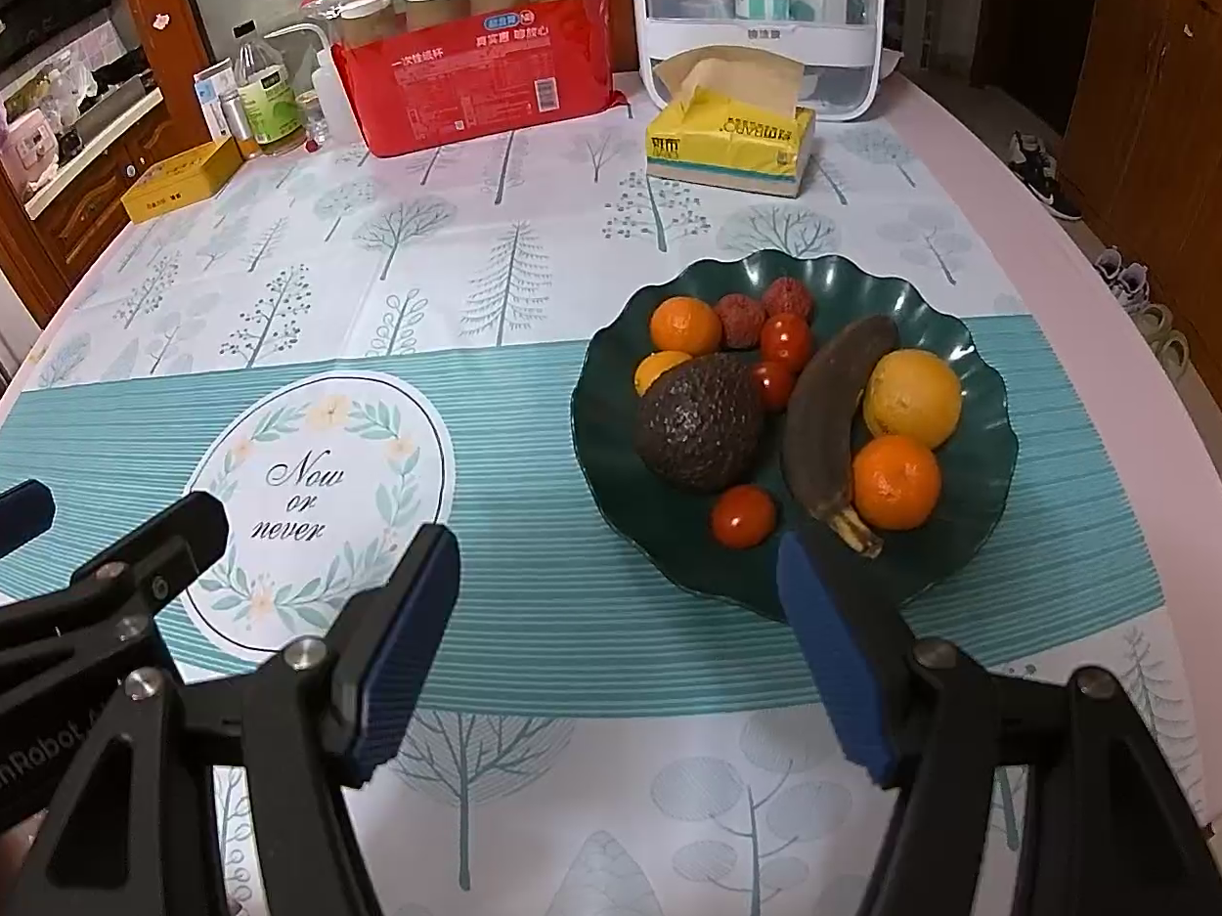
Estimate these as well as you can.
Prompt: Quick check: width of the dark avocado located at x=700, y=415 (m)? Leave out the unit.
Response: 0.061

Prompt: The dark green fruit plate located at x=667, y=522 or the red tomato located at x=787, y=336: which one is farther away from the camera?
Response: red tomato

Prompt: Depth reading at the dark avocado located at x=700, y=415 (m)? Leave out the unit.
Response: 0.267

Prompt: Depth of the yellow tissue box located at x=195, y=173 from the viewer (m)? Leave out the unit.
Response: 0.616

